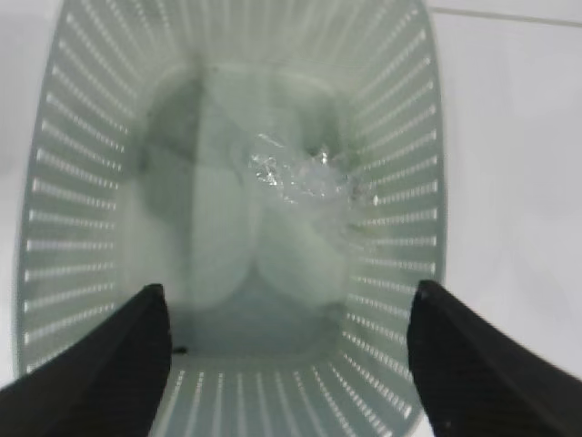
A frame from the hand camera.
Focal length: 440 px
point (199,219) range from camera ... 24.4 centimetres.
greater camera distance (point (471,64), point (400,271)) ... Point (471,64).
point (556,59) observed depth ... 29.2 centimetres.
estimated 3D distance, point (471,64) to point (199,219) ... 19.4 centimetres.
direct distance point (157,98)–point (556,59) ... 25.3 centimetres.
